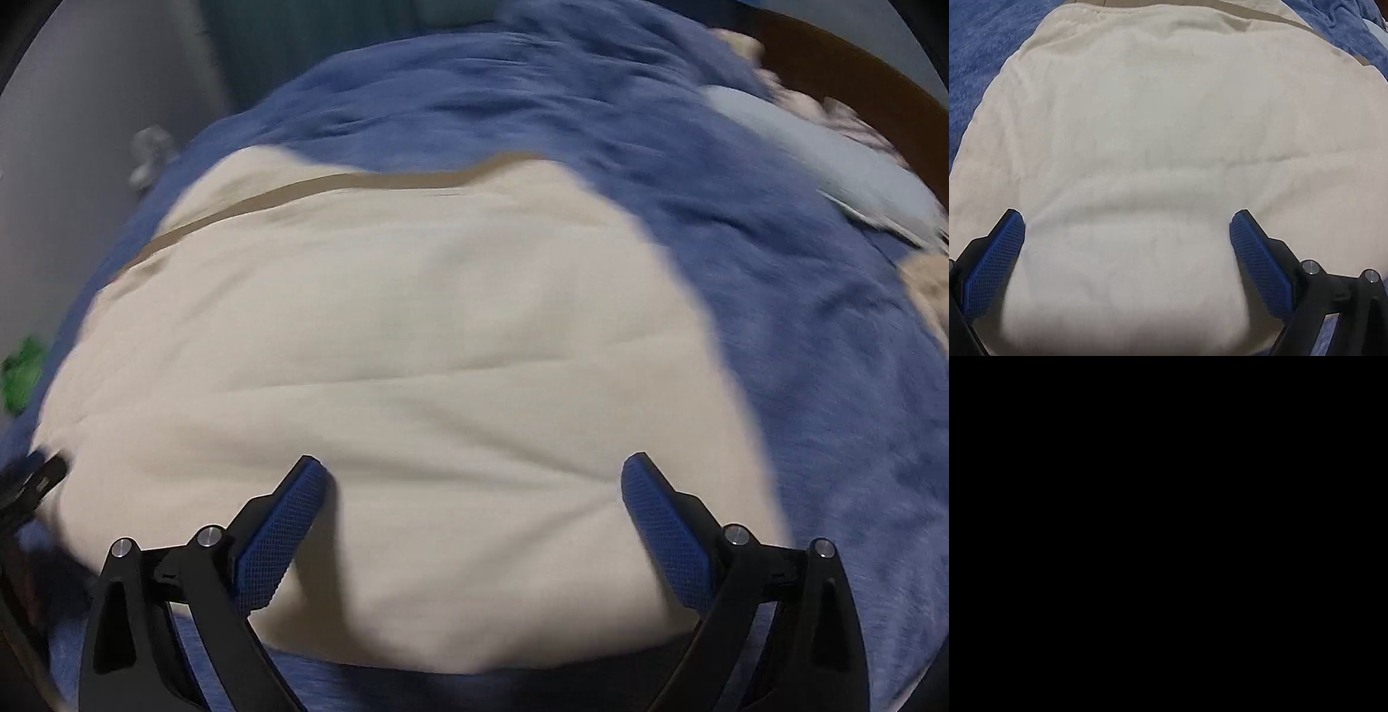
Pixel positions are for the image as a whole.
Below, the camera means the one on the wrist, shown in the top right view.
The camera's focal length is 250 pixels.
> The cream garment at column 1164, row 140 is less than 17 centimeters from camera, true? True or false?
True.
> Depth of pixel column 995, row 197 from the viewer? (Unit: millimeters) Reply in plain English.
The z-distance from the camera to pixel column 995, row 197 is 106 millimeters.
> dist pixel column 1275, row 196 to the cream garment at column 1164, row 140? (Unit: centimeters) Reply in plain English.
The segment joining pixel column 1275, row 196 and the cream garment at column 1164, row 140 has a length of 6.3 centimeters.
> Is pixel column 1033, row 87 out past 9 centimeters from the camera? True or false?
True.
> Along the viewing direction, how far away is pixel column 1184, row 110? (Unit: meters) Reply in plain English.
From the viewpoint of this photo, pixel column 1184, row 110 is 0.132 meters away.
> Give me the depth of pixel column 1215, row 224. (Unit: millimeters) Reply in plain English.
Relative to the camera, pixel column 1215, row 224 sits at a depth of 113 millimeters.
